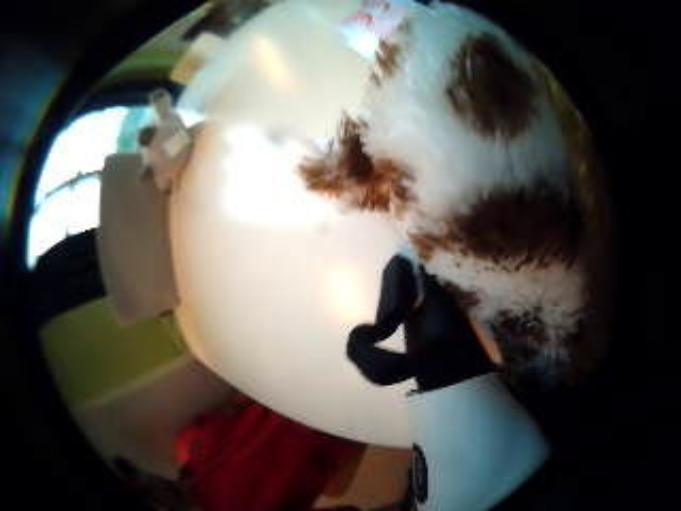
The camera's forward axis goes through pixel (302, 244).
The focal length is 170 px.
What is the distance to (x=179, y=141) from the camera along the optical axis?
0.16m

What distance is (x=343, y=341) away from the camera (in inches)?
4.05

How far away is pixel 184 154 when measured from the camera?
0.17m
